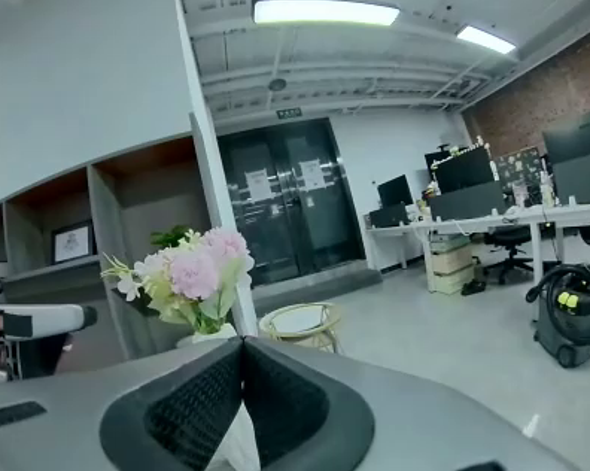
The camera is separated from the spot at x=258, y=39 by one hundred sixty-nine centimetres.
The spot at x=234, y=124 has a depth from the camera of two hundred ninety-seven centimetres.
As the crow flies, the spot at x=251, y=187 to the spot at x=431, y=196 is two hundred twenty-seven centimetres.
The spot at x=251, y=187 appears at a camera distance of three hundred nineteen centimetres.
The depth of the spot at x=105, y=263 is thirty-six centimetres.
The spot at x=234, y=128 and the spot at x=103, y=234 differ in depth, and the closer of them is the spot at x=103, y=234.
